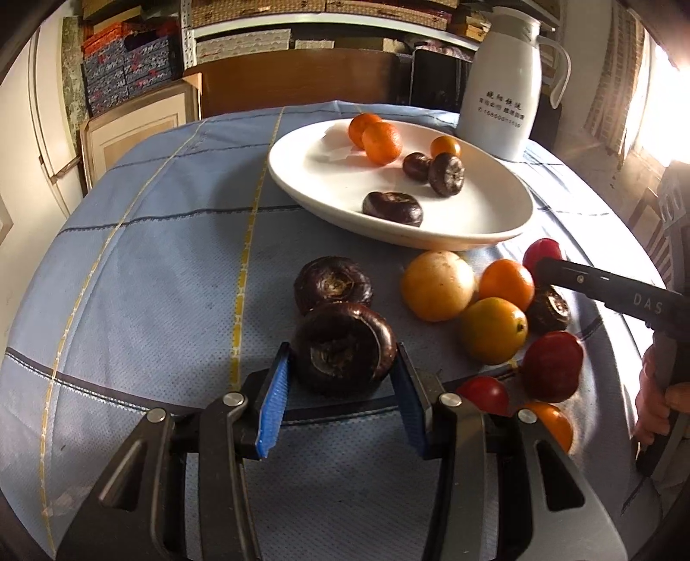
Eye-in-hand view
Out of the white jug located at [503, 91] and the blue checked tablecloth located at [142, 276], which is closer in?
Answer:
The blue checked tablecloth.
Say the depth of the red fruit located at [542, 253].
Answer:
155 millimetres.
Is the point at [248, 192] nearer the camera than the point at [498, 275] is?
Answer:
No.
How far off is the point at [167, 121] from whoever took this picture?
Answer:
750 millimetres.
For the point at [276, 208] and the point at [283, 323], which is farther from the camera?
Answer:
The point at [276, 208].
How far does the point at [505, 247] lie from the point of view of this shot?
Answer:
201 millimetres.
